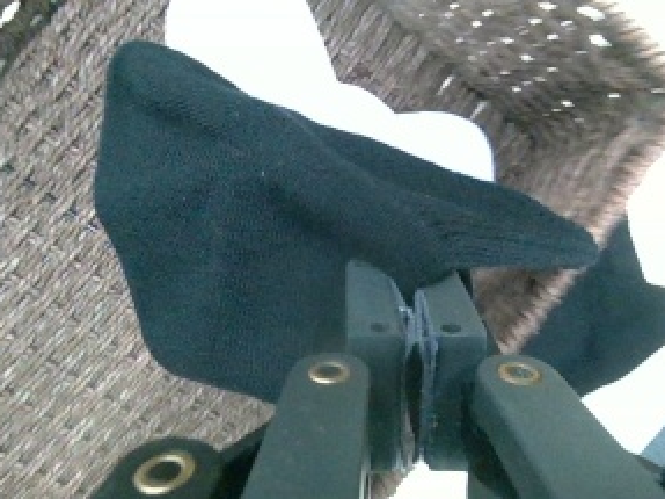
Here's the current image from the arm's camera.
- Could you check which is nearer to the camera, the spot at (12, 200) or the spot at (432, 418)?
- The spot at (432, 418)
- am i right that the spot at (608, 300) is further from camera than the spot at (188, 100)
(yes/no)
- Yes
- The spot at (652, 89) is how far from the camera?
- 18 cm
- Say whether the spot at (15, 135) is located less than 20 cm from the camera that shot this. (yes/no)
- No
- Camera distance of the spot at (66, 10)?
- 25 cm
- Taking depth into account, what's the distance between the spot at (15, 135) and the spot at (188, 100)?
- 17 cm
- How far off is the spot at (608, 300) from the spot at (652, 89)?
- 16 cm
